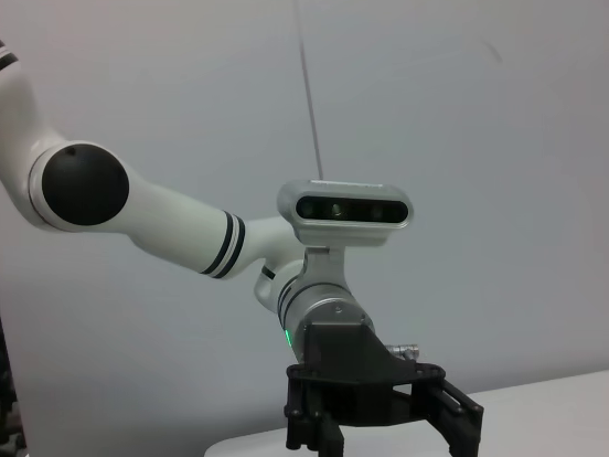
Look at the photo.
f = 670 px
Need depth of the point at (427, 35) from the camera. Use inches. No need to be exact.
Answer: 34
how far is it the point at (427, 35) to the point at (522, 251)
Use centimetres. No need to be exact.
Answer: 31
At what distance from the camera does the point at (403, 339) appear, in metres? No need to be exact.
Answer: 0.90
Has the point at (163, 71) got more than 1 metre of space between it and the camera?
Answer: no
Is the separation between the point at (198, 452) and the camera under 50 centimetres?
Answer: no
